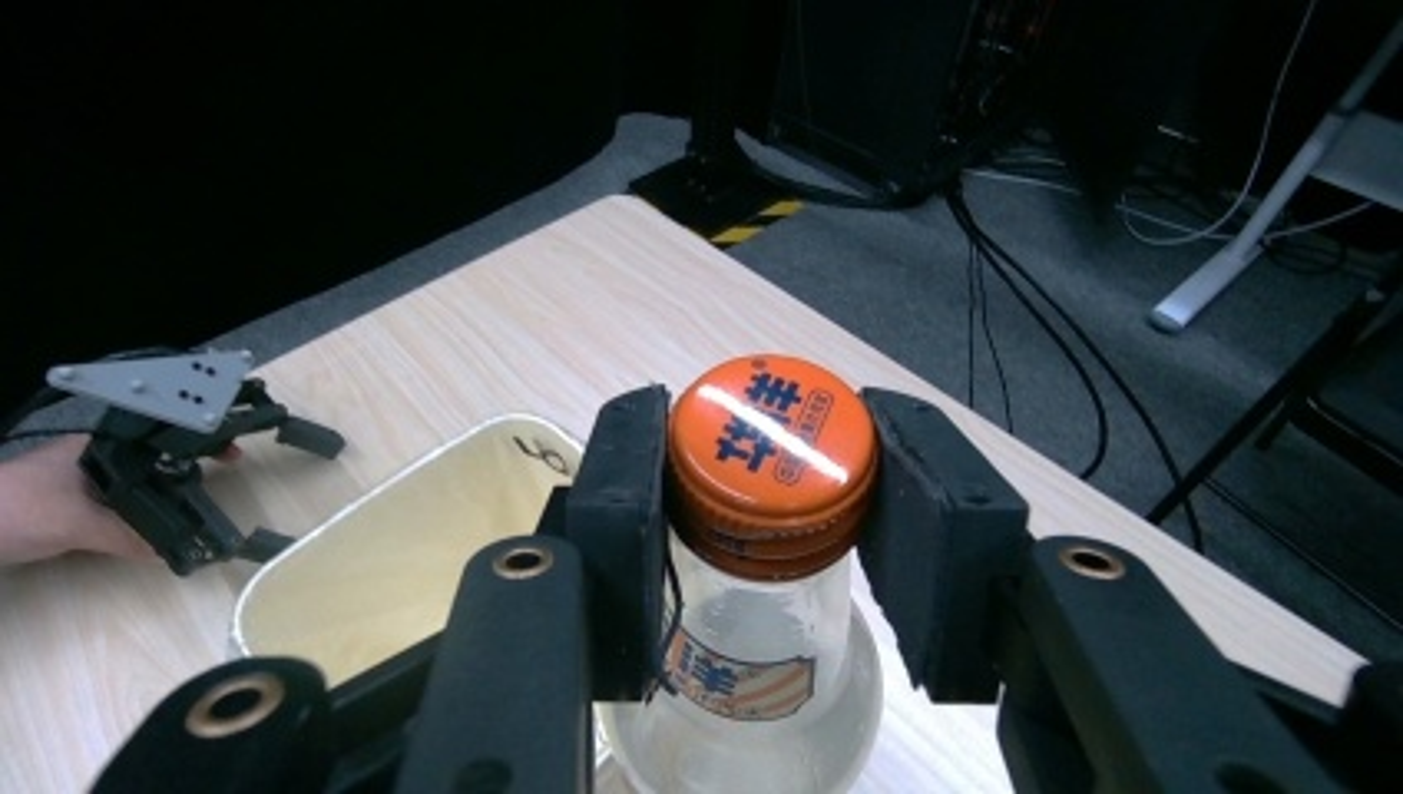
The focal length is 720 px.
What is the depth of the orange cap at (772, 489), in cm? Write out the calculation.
Actual span ≈ 2.9 cm
Edge pixels: (772, 355), (772, 577)
Span in pixels = 577 − 355 = 222 px
Depth = focal length × actual span ÷ span in pixels = 720 × 2.9 ÷ 222 = 9.4 cm
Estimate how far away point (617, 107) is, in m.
1.65
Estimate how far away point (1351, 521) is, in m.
1.24
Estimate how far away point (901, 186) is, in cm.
176.3
